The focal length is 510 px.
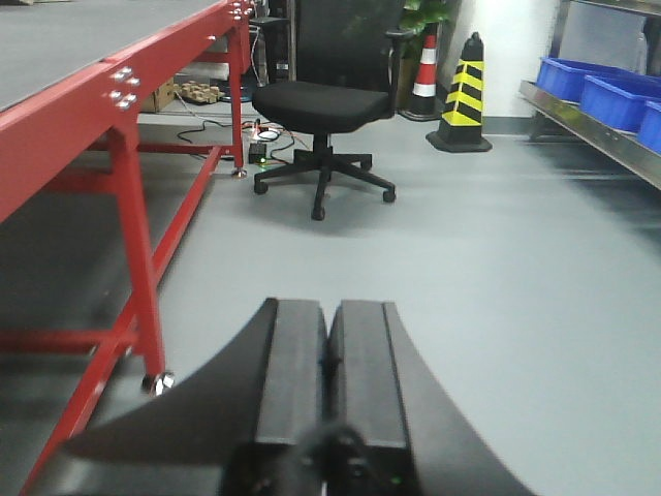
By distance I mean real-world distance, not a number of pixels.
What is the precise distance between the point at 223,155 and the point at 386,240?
1.078 metres

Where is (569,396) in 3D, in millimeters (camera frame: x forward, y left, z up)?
(1277, -633, -434)

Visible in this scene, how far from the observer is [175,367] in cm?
131.7

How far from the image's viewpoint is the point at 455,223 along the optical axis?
2.075 m

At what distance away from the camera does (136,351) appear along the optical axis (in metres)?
1.198

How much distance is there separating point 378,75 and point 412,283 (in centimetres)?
98.3

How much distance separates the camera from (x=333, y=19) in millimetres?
2186

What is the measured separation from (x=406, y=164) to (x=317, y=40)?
79.5 centimetres

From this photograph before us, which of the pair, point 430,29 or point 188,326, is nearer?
point 188,326

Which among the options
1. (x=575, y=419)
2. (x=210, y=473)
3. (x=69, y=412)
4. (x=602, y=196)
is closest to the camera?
(x=210, y=473)

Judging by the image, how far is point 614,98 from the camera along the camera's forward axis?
7.014ft

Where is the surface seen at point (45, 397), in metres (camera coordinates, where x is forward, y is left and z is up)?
(1.219, 0.650, -0.417)

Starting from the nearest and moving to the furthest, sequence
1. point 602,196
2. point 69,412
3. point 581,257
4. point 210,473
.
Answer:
point 210,473
point 69,412
point 581,257
point 602,196

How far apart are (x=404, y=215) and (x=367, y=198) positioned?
0.694 feet

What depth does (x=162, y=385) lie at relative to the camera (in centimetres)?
125.1

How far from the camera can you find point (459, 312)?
5.131 ft

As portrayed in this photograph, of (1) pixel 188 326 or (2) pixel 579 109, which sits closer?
(1) pixel 188 326

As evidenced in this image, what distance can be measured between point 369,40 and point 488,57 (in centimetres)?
106.6

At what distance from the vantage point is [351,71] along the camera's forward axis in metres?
2.228

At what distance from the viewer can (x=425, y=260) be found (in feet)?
5.979

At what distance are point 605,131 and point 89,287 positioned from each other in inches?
82.15

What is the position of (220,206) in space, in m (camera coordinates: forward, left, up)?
(2.161, 0.414, 0.075)

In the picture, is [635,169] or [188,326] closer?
[188,326]
